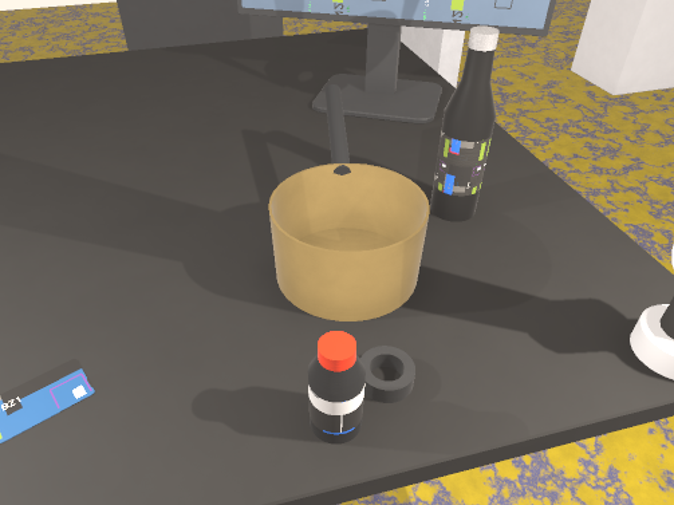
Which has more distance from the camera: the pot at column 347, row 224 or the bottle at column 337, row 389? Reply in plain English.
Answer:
Between the bottle at column 337, row 389 and the pot at column 347, row 224, the object deeper in the scene is the pot.
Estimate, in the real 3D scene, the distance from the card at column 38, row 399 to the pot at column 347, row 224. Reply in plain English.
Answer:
Going straight from the card at column 38, row 399 to the pot at column 347, row 224 covers 39.4 centimetres.
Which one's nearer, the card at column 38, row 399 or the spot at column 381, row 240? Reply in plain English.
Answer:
The nearer to the camera, of the card at column 38, row 399 and the spot at column 381, row 240, is the card at column 38, row 399.
